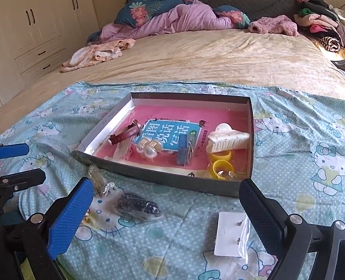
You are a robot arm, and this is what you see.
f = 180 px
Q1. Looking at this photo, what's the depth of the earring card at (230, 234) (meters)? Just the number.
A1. 0.201

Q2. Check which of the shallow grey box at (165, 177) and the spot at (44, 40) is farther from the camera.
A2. spot at (44, 40)

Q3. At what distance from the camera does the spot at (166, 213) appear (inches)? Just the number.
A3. 9.6

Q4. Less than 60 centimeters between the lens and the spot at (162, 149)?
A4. Yes

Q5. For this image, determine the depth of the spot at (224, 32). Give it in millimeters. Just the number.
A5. 1145

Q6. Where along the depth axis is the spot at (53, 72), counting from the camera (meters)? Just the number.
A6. 1.065

